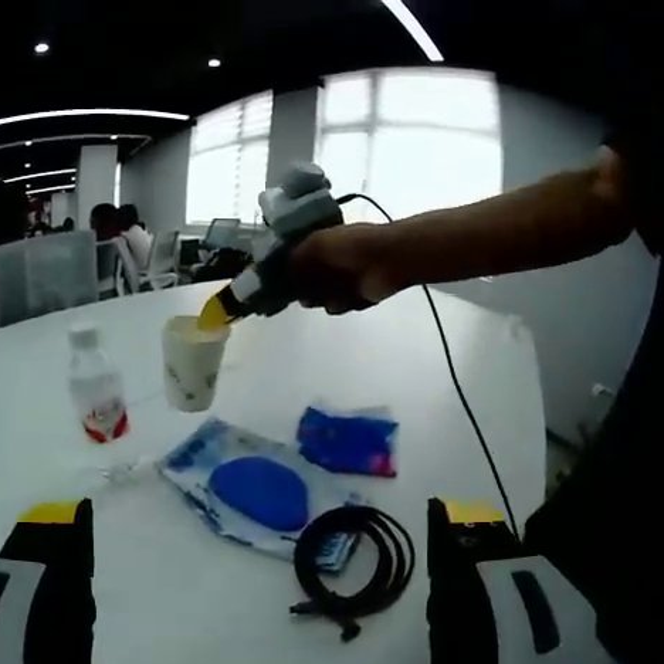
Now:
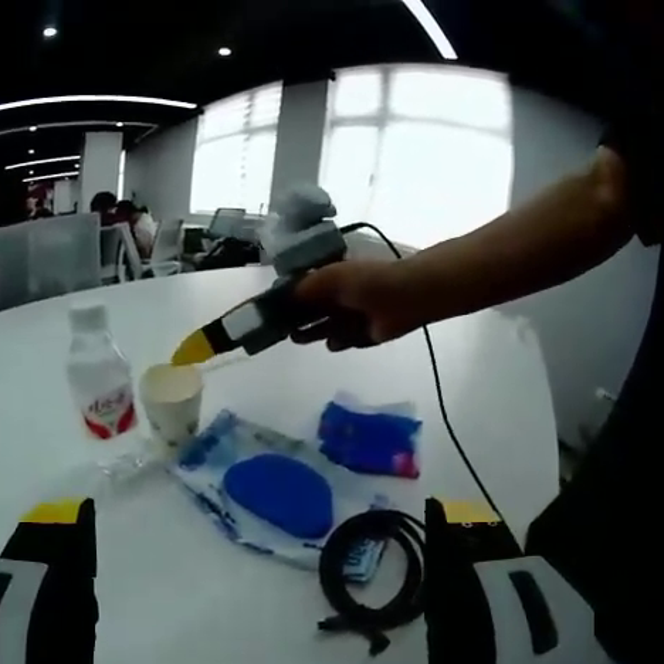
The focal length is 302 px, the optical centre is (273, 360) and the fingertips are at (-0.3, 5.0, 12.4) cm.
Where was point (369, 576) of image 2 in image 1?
[340, 566]
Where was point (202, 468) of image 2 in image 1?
[189, 470]
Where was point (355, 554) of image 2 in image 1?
[328, 546]
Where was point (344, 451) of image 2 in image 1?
[321, 453]
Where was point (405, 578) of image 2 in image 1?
[376, 568]
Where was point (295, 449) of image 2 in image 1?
[276, 451]
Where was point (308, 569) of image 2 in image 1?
[284, 559]
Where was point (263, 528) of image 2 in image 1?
[244, 522]
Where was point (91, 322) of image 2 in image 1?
[90, 336]
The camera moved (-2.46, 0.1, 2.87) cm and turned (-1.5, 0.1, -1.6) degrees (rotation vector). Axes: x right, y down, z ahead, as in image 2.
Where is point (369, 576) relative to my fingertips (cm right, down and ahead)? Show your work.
Match in image 1: (340, 566)
Lens distortion: too large to triangulate
Depth by eye: about 19.3 cm
Right of the camera: about 7.9 cm
Down from the camera: about 17.8 cm
From the fingertips = (right, down, depth) - fingertips = (7.9, 17.8, 19.3) - (-0.3, 5.0, 12.4) = (8.2, 12.8, 6.9) cm
Is that point where the fingertips would close? no
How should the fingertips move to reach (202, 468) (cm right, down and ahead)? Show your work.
Match in image 1: (189, 470)
Lens distortion: too large to triangulate
Depth by eye: about 27.9 cm
Right of the camera: about -7.1 cm
Down from the camera: about 10.7 cm
From the fingertips = (right, down, depth) - fingertips = (-7.1, 10.7, 27.9) - (-0.3, 5.0, 12.4) = (-6.8, 5.7, 15.5) cm
Is that point where the fingertips would close? no
